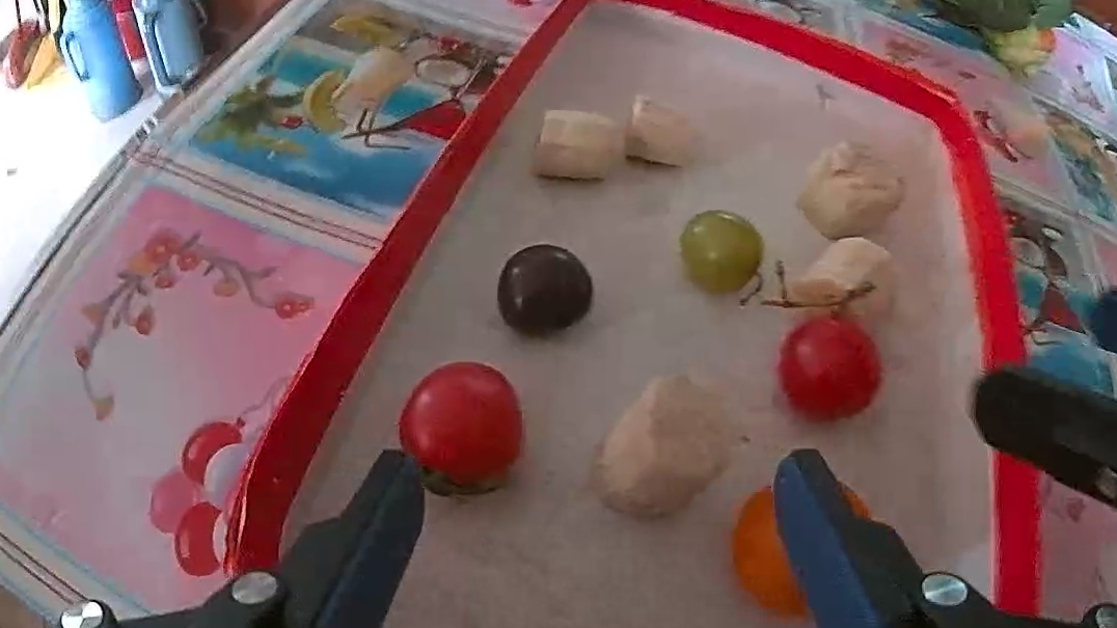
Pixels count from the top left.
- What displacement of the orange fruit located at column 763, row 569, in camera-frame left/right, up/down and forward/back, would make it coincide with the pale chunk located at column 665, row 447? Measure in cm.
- left by 2 cm / up by 3 cm / forward by 0 cm
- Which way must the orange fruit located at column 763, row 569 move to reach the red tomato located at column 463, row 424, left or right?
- left
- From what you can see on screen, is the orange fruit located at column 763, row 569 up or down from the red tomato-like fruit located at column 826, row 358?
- down
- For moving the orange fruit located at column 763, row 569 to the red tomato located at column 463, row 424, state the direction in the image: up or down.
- up
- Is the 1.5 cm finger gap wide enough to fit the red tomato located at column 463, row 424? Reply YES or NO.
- NO
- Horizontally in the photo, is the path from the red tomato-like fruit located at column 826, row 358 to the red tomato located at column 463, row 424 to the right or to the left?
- left
